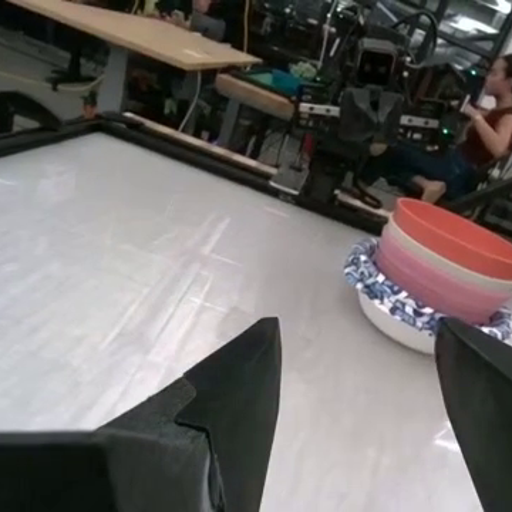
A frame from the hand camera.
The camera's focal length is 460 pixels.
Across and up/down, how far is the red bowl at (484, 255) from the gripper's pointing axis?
0.145 metres to the right, 0.086 metres down
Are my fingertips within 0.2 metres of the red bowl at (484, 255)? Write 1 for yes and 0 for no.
0
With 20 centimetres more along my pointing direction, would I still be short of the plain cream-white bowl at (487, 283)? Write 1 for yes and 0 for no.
1
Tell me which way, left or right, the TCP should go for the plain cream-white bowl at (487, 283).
right
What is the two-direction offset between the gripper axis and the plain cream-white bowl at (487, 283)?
0.151 metres to the right, 0.113 metres down
